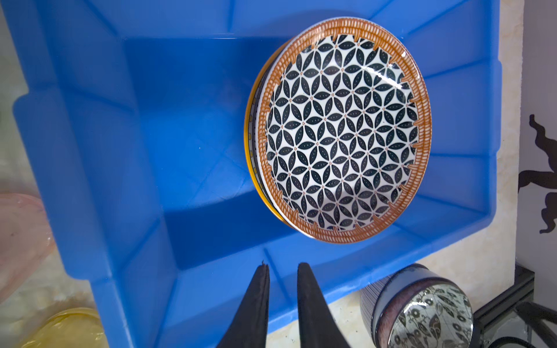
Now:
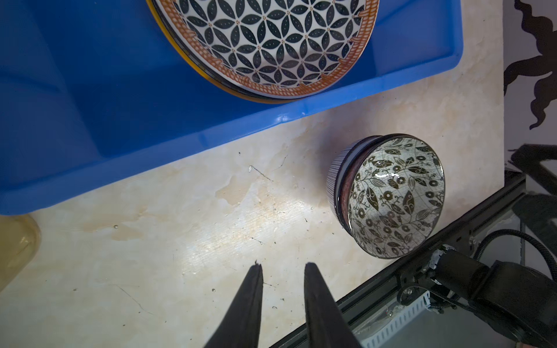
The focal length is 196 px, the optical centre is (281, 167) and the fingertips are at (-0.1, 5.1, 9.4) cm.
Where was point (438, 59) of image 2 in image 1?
[476, 220]
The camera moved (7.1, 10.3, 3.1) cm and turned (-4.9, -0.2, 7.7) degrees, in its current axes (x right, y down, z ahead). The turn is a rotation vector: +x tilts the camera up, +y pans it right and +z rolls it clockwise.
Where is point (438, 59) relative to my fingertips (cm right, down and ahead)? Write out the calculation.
Match in image 1: (476, 220)
Lens distortion: small, but non-square pixels can throw off triangulation
Depth by eye ≈ 18.6 cm
Right of the camera ≈ 15.0 cm
Down from the camera ≈ -9.6 cm
Offset = (right, down, depth) − fingertips = (15.0, -9.6, 18.6) − (-0.1, 5.1, 9.4) = (15.1, -14.7, 9.2) cm
Would the fingertips close on that exact spot? no
